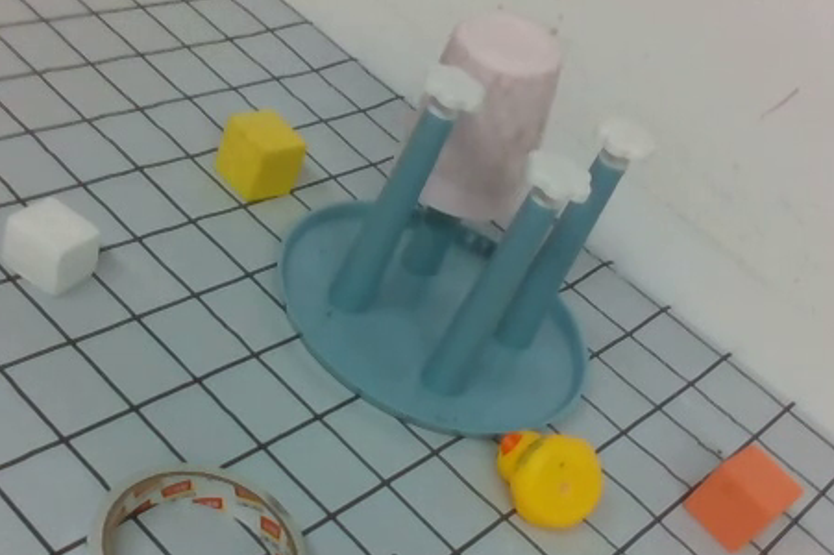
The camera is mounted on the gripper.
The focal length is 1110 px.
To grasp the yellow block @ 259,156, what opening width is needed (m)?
About 0.051 meters across.
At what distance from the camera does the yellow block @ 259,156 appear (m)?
Approximately 0.651 meters.
